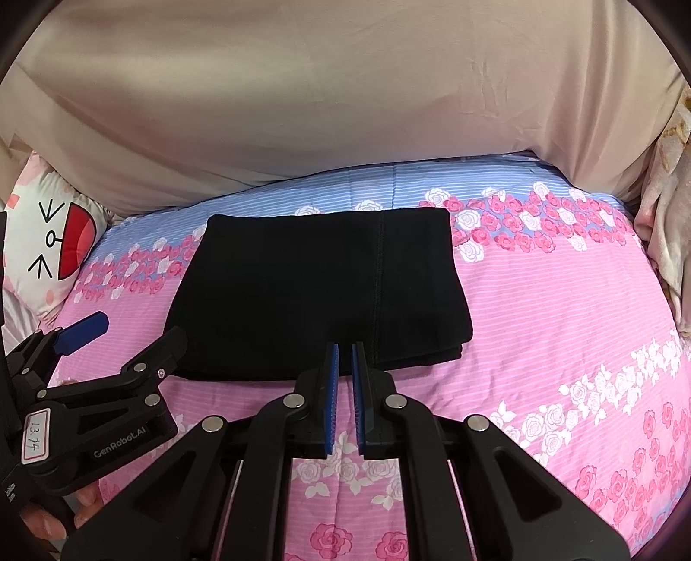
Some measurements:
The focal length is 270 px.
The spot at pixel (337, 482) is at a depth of 174 millimeters.
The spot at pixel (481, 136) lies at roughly 302 millimeters from the camera.
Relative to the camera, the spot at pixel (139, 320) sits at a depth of 277 millimeters.
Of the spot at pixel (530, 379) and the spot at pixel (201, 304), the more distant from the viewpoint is the spot at pixel (201, 304).
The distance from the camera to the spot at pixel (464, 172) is 365 millimeters.
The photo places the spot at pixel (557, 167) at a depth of 324 millimeters.
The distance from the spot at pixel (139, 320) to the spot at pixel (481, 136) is 535 millimeters.
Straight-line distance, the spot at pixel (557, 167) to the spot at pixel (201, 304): 587 millimeters.
